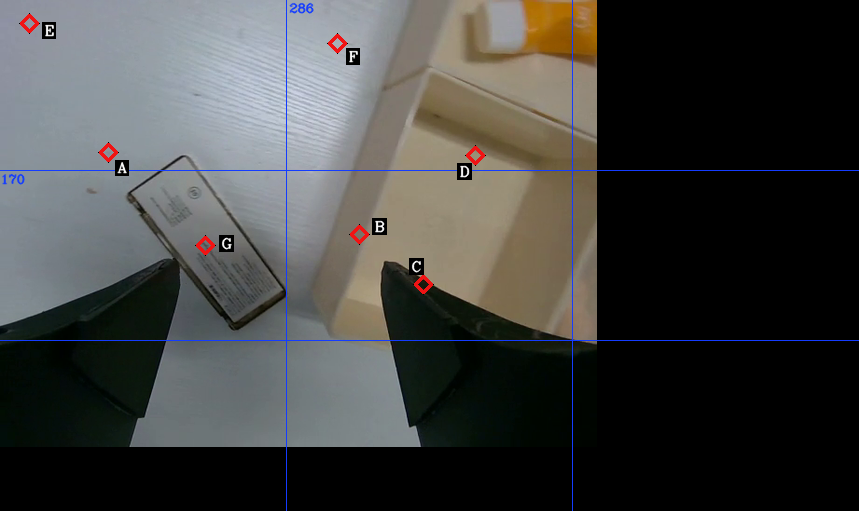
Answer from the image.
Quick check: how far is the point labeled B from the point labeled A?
I get 182 millimeters.

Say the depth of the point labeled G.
Roughly 264 millimeters.

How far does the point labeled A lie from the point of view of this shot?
Depth: 255 millimeters.

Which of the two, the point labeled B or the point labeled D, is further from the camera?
The point labeled D, by depth.

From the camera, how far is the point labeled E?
235 millimeters or so.

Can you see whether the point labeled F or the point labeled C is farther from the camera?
the point labeled F

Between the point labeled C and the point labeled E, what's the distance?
Roughly 286 millimeters in a straight line.

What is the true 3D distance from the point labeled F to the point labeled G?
My estimate is 174 millimeters.

